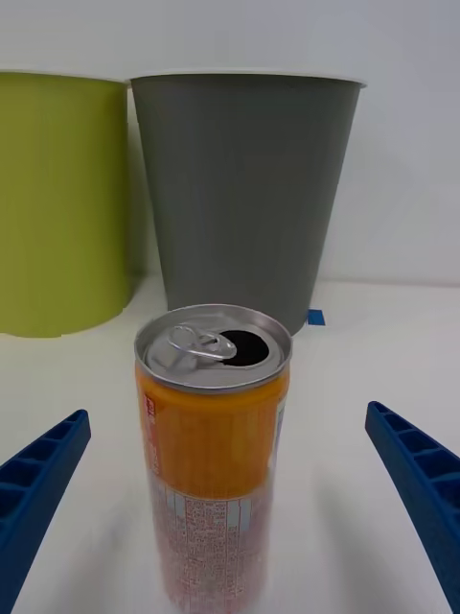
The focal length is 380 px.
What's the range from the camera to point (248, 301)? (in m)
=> Roughly 0.345m.
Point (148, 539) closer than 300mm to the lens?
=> yes
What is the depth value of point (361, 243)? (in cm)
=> The camera is 49.7cm from point (361, 243).
